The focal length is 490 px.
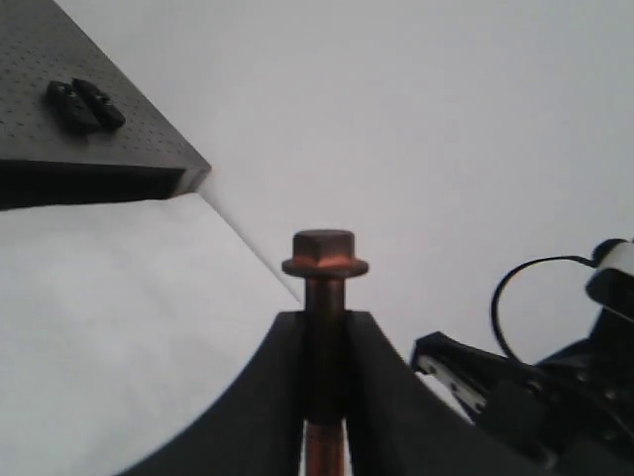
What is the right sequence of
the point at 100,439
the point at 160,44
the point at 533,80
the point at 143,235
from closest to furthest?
the point at 100,439, the point at 533,80, the point at 143,235, the point at 160,44

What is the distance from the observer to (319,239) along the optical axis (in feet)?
0.35

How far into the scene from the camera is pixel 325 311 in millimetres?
107

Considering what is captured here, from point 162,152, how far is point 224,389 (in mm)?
389

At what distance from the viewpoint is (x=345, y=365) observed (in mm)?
106

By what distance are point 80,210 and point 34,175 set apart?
0.08 meters

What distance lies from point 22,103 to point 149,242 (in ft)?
0.78

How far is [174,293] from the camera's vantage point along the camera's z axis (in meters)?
0.64

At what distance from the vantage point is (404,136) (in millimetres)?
689

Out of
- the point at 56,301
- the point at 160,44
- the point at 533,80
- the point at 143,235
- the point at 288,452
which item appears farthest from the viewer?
the point at 160,44

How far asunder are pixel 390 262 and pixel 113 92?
53.2 centimetres

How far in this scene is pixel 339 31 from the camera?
0.71 metres

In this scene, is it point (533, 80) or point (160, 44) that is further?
point (160, 44)

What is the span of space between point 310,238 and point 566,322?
62.8 cm

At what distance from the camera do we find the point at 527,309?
0.65 m

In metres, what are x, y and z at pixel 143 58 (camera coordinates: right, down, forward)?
(-0.310, -0.282, 0.876)

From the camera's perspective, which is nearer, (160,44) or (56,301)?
(56,301)

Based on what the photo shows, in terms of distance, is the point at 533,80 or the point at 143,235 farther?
the point at 143,235

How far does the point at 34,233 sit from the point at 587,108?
0.66m

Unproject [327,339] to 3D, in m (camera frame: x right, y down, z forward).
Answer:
(0.002, 0.027, 0.107)

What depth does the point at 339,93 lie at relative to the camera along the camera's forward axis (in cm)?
72.3

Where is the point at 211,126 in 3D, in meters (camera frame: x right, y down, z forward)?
(-0.180, -0.153, 0.831)

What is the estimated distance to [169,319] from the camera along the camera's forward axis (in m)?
0.59
